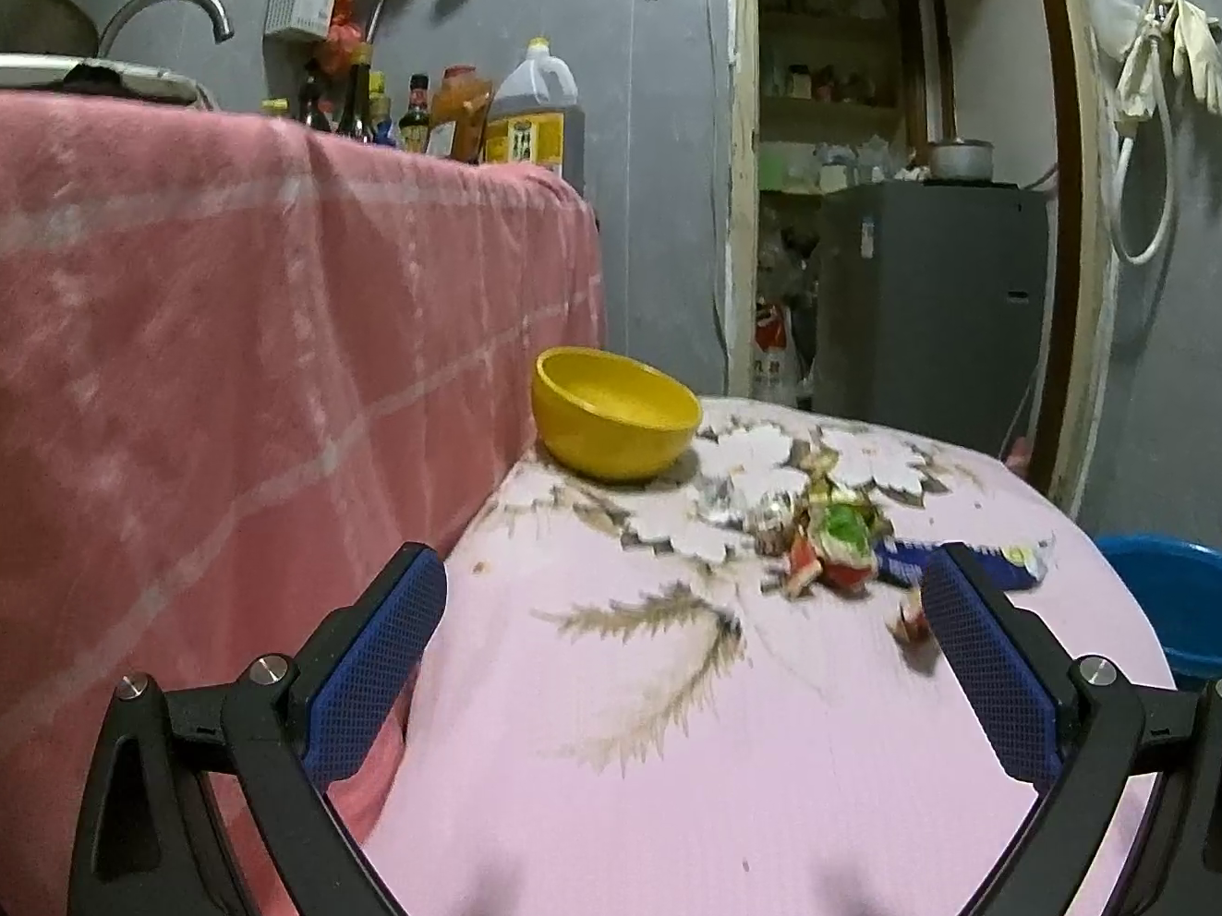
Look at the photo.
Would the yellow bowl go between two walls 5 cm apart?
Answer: No
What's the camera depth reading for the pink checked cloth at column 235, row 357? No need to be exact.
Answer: About 15 cm
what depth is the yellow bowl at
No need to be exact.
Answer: About 39 cm
